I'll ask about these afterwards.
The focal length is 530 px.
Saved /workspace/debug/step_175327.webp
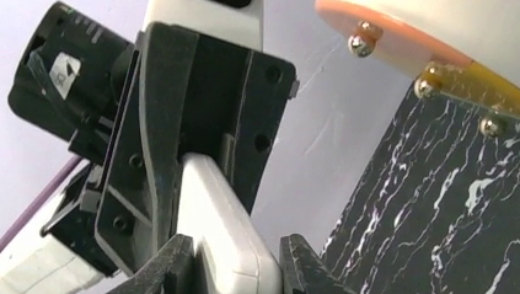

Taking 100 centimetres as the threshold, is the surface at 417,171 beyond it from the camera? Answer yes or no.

no

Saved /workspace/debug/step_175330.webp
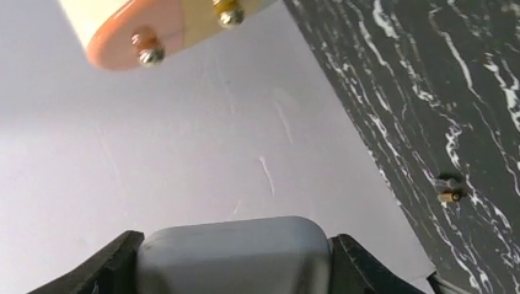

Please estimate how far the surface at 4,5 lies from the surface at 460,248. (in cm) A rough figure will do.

69 centimetres

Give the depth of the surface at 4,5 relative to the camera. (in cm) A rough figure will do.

75 centimetres

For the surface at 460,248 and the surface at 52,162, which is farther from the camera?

the surface at 52,162

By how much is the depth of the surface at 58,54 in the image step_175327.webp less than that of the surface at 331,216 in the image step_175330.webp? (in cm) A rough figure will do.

49 centimetres

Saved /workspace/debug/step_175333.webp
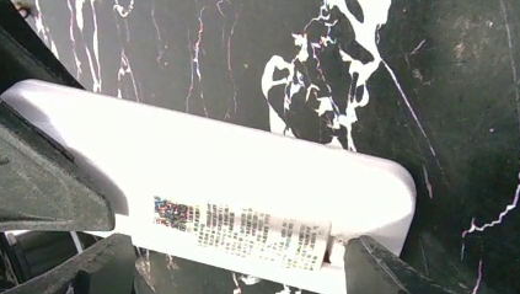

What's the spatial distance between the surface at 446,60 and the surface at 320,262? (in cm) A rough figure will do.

7 centimetres

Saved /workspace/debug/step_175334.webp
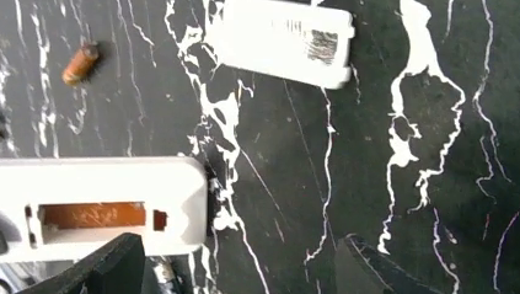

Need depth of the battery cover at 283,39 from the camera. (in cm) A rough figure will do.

19 centimetres

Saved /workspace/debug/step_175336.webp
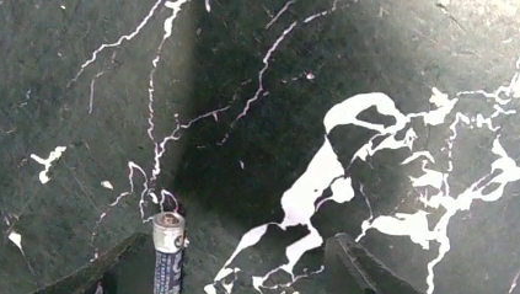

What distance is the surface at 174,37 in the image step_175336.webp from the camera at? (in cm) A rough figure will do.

15 centimetres

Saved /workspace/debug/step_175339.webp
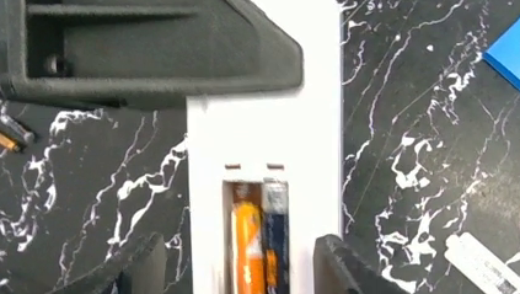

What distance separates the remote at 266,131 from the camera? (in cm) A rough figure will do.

16 centimetres

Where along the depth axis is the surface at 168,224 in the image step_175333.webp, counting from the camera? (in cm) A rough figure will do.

16 centimetres

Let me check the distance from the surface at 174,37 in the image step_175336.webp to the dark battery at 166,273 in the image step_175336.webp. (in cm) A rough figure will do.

7 centimetres

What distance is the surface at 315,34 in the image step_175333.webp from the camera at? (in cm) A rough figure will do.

18 centimetres

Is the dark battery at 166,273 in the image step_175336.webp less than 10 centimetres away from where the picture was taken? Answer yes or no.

no

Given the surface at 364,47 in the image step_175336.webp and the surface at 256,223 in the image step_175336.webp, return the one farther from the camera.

the surface at 256,223 in the image step_175336.webp

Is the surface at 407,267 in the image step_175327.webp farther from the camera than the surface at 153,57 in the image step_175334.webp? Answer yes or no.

yes

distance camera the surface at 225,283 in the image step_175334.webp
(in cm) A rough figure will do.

26 centimetres

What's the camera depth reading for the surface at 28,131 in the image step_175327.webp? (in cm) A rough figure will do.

73 centimetres

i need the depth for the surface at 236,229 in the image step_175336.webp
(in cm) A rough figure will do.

17 centimetres

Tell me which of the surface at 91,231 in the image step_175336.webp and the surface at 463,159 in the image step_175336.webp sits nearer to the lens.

the surface at 463,159 in the image step_175336.webp

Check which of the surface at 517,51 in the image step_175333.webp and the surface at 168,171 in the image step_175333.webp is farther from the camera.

the surface at 168,171 in the image step_175333.webp

